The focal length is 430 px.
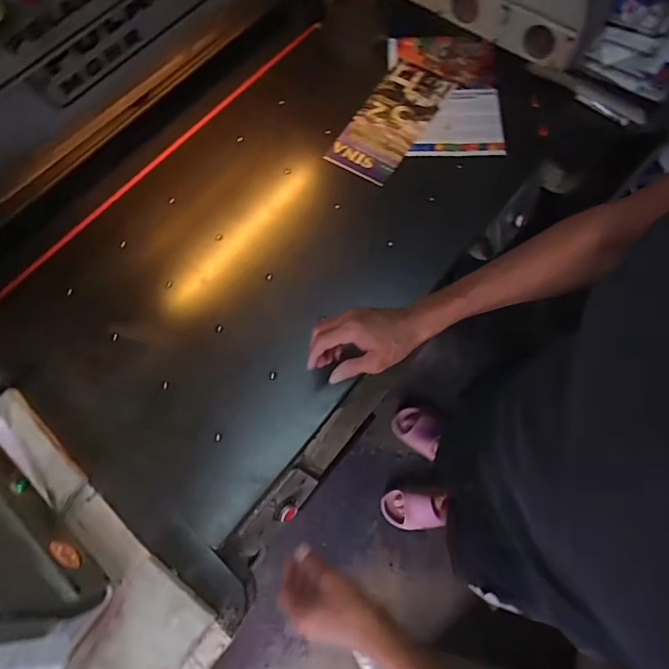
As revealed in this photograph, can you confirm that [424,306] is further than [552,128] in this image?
No

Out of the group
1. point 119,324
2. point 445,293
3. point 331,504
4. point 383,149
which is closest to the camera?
point 445,293

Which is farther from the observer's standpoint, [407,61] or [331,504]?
[331,504]

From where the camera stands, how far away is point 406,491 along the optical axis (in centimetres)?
140.6

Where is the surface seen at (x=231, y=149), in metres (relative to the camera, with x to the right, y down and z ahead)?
(-0.196, -0.355, 0.799)

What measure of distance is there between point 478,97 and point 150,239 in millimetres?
671

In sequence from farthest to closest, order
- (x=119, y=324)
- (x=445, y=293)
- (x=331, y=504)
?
1. (x=331, y=504)
2. (x=119, y=324)
3. (x=445, y=293)

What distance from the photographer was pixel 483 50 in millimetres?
801

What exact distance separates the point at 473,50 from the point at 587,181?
0.340 m

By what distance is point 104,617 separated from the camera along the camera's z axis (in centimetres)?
57.5

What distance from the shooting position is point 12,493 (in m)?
0.470

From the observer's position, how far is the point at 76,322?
68.7 cm

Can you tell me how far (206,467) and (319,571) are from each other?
21.8cm

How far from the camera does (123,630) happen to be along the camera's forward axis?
53.7 cm

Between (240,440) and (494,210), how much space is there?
23.21 inches

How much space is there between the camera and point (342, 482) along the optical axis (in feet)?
4.637

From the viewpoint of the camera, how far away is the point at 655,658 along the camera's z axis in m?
0.214

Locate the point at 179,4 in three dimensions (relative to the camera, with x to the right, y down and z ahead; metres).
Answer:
(-0.198, -0.422, 0.525)

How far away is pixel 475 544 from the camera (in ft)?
1.943

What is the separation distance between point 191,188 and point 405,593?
1320mm

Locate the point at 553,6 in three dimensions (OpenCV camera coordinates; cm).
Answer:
(36.8, -55.0, 68.6)

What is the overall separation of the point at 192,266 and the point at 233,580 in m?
0.472

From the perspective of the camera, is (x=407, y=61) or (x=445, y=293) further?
(x=407, y=61)
